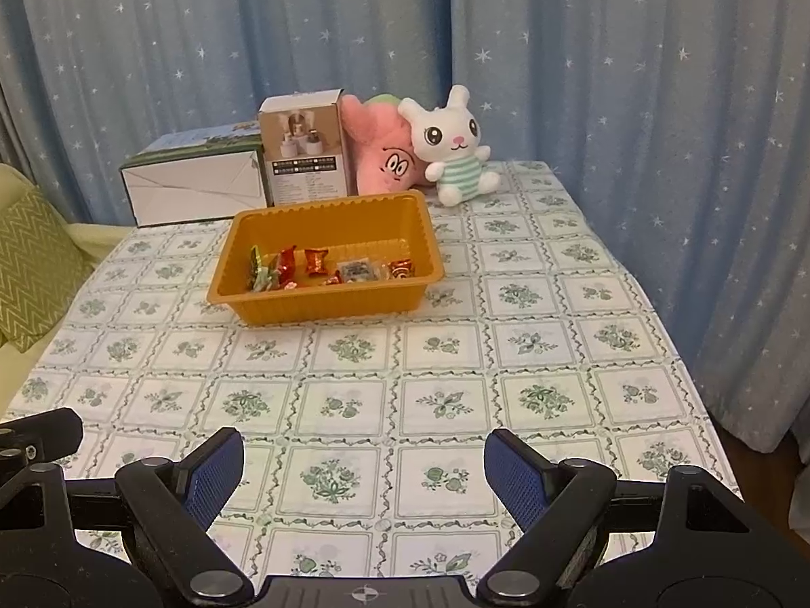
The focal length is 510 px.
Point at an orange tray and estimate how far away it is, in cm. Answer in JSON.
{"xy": [378, 227], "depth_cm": 72.3}
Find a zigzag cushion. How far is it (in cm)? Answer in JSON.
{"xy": [20, 261], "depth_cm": 120.3}
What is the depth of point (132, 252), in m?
0.816
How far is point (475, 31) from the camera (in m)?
0.825
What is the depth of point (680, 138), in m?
0.836
